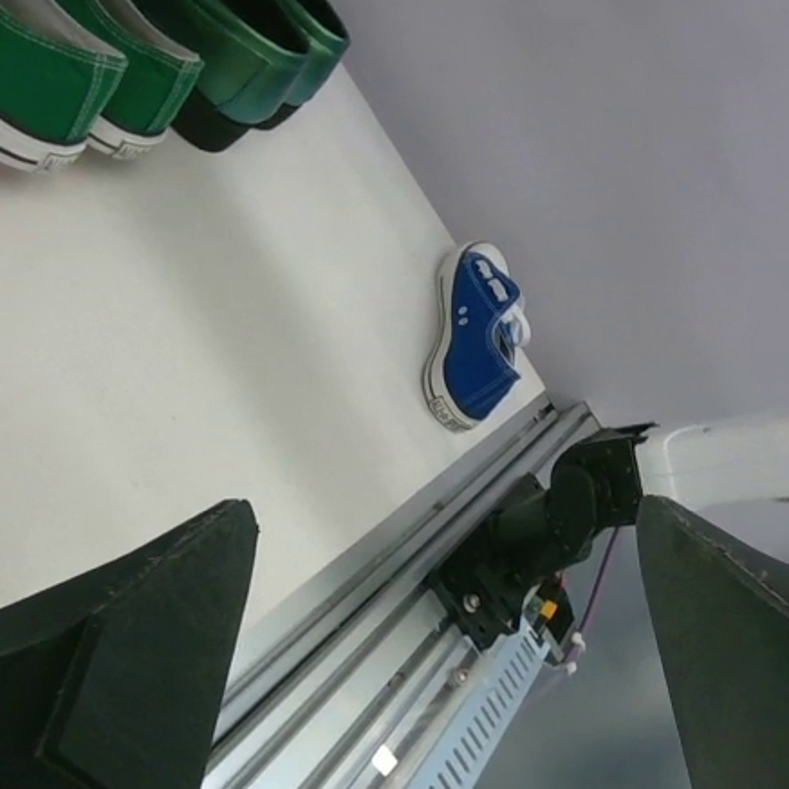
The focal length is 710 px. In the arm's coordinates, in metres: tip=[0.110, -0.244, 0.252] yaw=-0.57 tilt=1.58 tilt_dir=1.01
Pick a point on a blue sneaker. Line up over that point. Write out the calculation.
Blue sneaker: pixel (472, 374)
Spot straight below the gripper: (18, 749)
Offset right in the picture ≈ 0.223 m
Offset up in the picture ≈ 0.334 m
Picture right, in the arm's axes = (cos(yaw), sin(yaw)) = (cos(-0.57), sin(-0.57)) = (0.842, -0.540)
Picture up, in the arm's axes = (-sin(yaw), cos(yaw)) = (0.540, 0.842)
Move = offset right · picture right + offset up · picture up = 0.223 · (0.842, -0.540) + 0.334 · (0.540, 0.842) = (0.368, 0.161) m
Target = tip + move = (0.110, -0.244) + (0.368, 0.161) = (0.478, -0.083) m
Length of the move = √(0.368² + 0.161²) = 0.402 m
Lined up before the move (within 0.02 m)? 0.402 ≥ 0.02, so no
